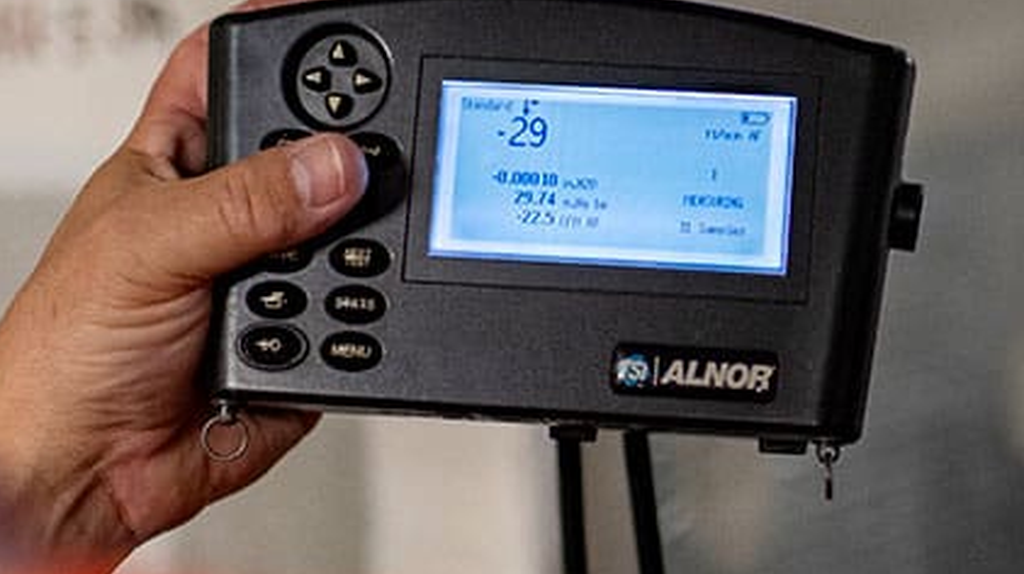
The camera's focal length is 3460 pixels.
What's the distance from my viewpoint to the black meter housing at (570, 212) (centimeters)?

91.2

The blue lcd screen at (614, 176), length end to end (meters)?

0.093

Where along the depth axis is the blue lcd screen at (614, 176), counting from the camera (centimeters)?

90.7

